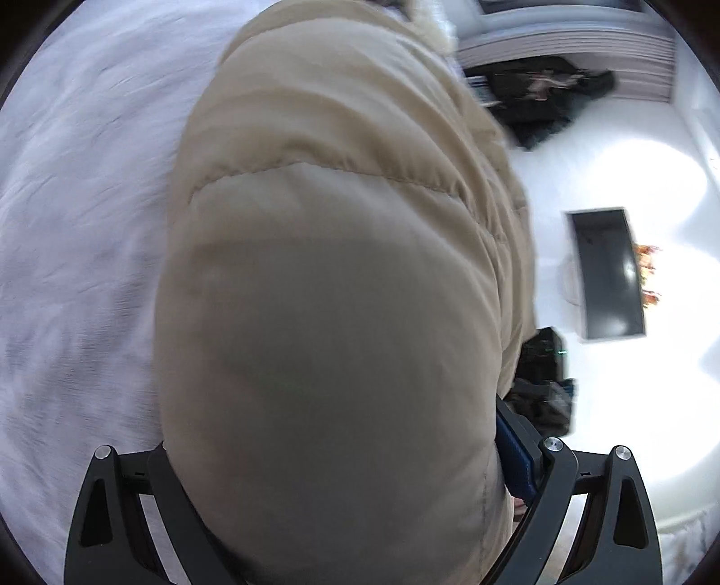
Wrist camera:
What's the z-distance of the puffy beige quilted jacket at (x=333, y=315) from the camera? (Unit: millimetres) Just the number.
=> 62
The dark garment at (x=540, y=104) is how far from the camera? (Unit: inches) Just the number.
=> 43.0
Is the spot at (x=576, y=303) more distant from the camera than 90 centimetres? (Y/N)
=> Y.
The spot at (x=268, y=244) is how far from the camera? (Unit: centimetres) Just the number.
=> 6.1
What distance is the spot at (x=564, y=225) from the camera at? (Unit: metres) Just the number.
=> 1.300
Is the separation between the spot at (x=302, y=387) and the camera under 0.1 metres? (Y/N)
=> Y.
